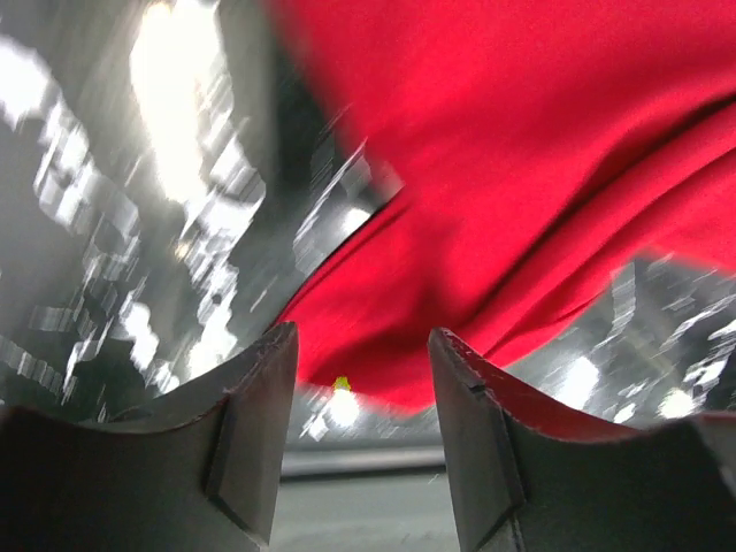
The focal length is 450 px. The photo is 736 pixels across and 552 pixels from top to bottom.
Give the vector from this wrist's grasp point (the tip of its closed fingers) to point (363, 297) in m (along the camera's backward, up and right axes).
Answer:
(-0.048, 0.012, -0.001)

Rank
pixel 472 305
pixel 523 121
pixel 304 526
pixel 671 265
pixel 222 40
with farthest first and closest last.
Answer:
pixel 304 526, pixel 671 265, pixel 472 305, pixel 523 121, pixel 222 40

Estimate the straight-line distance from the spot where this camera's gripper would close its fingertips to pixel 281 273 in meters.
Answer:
0.059

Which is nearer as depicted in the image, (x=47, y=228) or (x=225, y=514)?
(x=225, y=514)

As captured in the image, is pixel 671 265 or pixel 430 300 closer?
pixel 430 300

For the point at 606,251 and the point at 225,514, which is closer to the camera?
the point at 225,514

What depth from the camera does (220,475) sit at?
0.072 metres

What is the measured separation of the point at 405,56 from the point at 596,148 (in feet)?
0.258

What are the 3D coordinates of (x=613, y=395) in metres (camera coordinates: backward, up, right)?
(-0.268, -0.069, 0.147)

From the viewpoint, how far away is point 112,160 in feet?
0.512

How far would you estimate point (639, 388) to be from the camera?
26.8cm

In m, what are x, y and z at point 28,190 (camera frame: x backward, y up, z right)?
(-0.157, 0.032, -0.121)

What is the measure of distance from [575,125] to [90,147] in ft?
0.565

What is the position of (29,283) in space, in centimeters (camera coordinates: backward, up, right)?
(-17.6, -0.1, -13.5)

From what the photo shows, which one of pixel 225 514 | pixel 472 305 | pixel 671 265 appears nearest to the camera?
pixel 225 514

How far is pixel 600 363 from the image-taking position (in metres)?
0.252

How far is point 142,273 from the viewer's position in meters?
0.181

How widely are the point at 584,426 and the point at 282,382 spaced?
0.078 m

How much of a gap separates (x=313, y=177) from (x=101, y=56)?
0.077m

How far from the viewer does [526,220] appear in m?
0.175

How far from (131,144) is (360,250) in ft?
0.301

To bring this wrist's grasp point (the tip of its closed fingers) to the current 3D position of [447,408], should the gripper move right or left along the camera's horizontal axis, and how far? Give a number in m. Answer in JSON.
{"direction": "right", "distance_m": 0.023}

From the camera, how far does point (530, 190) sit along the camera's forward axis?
171mm

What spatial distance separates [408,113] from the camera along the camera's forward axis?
15.7 cm

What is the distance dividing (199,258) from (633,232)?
0.176 metres

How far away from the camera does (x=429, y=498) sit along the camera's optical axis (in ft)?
0.966

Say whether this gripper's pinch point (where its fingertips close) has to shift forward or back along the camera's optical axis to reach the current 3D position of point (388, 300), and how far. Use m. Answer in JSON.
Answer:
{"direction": "forward", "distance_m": 0.048}
